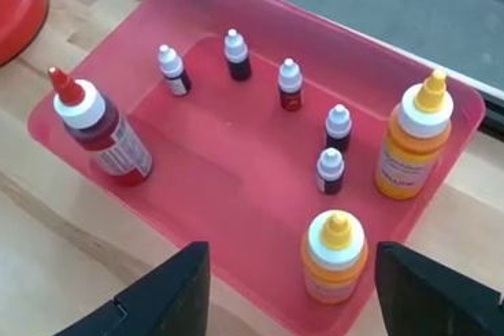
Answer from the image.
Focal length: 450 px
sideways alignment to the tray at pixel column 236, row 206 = 2.8 cm to the left.
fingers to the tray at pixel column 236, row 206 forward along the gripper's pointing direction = 21.3 cm.
